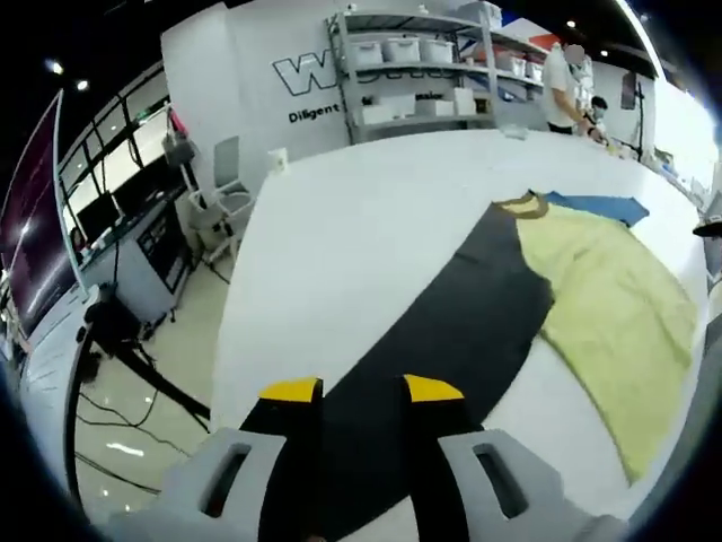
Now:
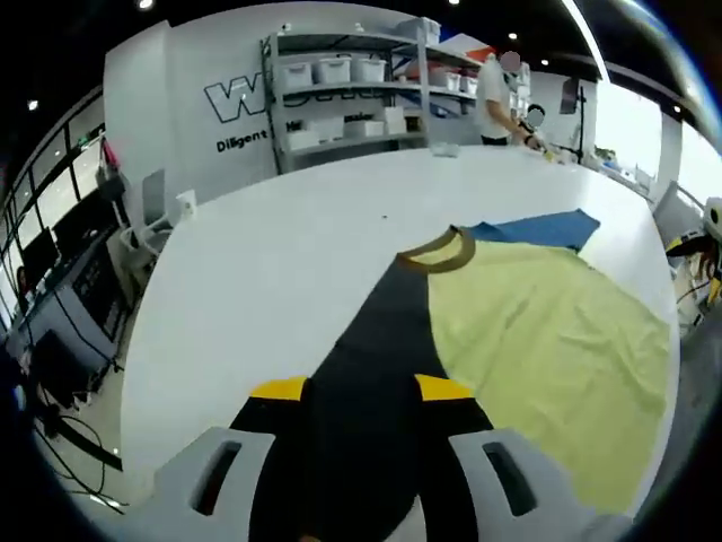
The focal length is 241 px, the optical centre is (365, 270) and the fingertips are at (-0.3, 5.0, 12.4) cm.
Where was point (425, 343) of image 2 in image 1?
[517, 261]
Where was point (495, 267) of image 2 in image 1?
[564, 222]
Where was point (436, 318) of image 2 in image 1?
[524, 246]
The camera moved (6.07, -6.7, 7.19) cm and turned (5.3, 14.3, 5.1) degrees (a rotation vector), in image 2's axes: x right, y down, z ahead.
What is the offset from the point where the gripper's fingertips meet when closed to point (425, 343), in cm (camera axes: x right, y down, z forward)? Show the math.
Same point in image 1: (517, 261)
Lens distortion: too large to triangulate
Depth ≈ 20.4 cm
Right of the camera ≈ 5.4 cm
Down from the camera ≈ 6.6 cm
Offset = (right, down, depth) − fingertips = (5.4, 6.6, 20.4) − (-0.3, 5.0, 12.4) = (5.7, 1.6, 8.0) cm
Between the fingers? no
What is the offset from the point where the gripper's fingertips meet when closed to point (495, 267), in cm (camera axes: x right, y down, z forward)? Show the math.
Same point in image 1: (564, 222)
Lens distortion: too large to triangulate
Depth ≈ 28.2 cm
Right of the camera ≈ 17.0 cm
Down from the camera ≈ -0.4 cm
Offset = (right, down, depth) − fingertips = (17.0, -0.4, 28.2) − (-0.3, 5.0, 12.4) = (17.3, -5.4, 15.8) cm
Between the fingers? no
